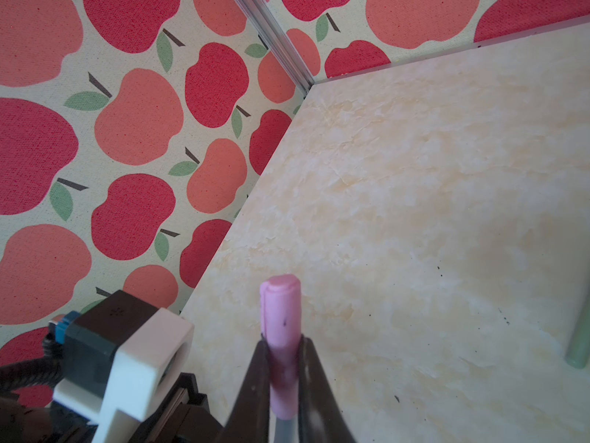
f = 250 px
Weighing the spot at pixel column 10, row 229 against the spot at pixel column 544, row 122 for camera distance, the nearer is the spot at pixel column 544, row 122.
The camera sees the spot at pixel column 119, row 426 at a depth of 11.1cm.
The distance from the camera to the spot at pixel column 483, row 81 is 36.4cm.
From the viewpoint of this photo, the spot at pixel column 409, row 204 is 35.3cm away.
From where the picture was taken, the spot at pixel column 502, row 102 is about 33.4cm away.
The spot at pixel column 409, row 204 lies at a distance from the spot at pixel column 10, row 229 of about 65.5cm.
